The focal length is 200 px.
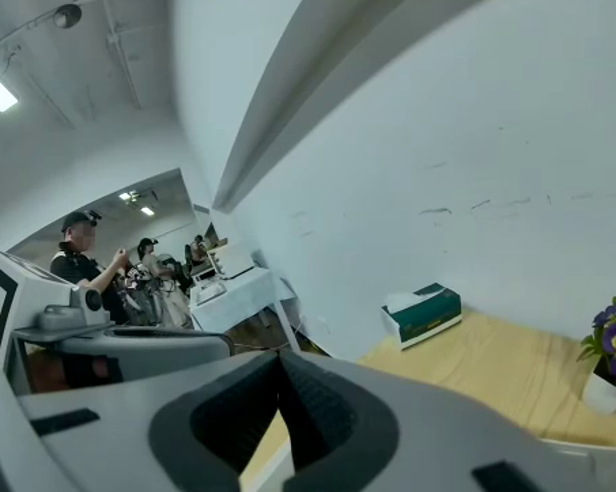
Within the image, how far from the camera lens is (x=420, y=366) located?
0.345 m

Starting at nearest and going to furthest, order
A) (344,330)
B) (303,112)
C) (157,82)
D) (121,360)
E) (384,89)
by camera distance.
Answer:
(121,360)
(384,89)
(303,112)
(344,330)
(157,82)

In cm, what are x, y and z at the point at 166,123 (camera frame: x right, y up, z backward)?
(-164.3, 151.1, -188.9)

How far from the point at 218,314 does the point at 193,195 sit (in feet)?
5.294

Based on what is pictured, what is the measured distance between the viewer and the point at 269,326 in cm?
212.3

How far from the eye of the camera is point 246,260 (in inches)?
63.76

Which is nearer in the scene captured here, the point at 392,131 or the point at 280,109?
the point at 392,131

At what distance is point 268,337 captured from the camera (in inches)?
75.70

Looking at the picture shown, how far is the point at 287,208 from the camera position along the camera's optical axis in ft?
3.381

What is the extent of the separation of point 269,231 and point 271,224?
7.7cm

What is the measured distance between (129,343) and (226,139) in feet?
3.450

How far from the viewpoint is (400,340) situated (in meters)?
0.390

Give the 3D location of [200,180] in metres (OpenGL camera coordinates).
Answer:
(-1.252, 0.797, -2.155)

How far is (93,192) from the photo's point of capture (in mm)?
1475

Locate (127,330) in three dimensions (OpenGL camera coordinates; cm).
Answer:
(-13.7, -6.6, -11.4)

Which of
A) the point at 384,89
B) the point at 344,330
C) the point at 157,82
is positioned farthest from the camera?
the point at 157,82

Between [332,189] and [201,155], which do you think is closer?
[332,189]

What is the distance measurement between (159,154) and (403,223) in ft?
8.358

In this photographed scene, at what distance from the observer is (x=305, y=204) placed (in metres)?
0.880

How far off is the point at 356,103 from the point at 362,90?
0.127 ft

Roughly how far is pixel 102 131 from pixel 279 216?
2.497 meters

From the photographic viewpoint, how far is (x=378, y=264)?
0.659m

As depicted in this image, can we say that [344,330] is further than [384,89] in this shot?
Yes
